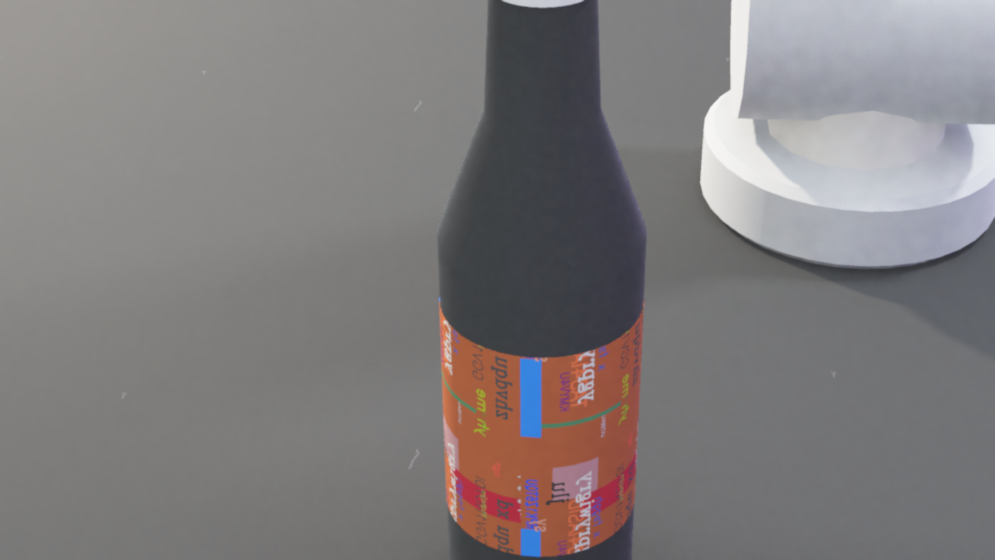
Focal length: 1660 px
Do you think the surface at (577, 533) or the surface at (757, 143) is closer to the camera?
surface at (577, 533)
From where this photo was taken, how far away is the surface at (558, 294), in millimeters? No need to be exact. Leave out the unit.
449
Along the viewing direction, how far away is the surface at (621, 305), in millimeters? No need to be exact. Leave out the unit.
463
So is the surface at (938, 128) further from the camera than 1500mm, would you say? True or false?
false
